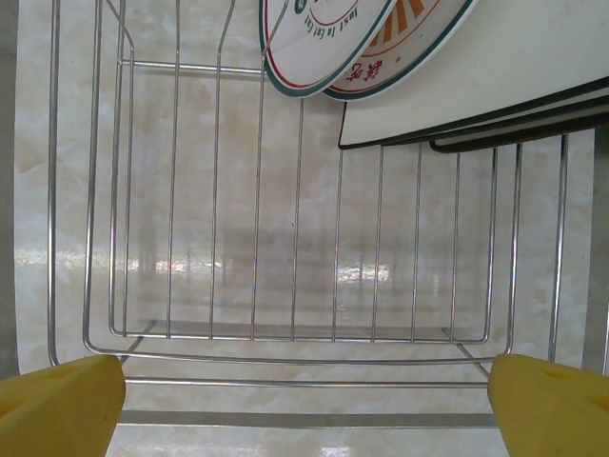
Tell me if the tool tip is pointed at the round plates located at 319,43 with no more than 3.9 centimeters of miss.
Nope
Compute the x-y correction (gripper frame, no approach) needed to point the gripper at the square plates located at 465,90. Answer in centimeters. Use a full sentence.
The sideways and vertical offset from the gripper's axis to the square plates located at 465,90 is 8.1 centimeters right and 5.5 centimeters up.
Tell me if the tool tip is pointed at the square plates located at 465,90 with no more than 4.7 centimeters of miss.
Nope
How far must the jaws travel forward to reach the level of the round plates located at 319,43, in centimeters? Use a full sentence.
The round plates located at 319,43 lies ahead of the gripper tips, along the gripper axis, by 18.3 centimeters.
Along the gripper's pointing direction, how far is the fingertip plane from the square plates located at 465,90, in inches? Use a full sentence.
To be level with the square plates located at 465,90, the gripper must still advance 5.1 inches.
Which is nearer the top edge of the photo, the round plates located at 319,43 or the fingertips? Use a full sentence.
The round plates located at 319,43 is closer to the top edge than the fingertips.
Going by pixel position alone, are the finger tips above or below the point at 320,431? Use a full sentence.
The finger tips appear above the point at 320,431 in the picture.
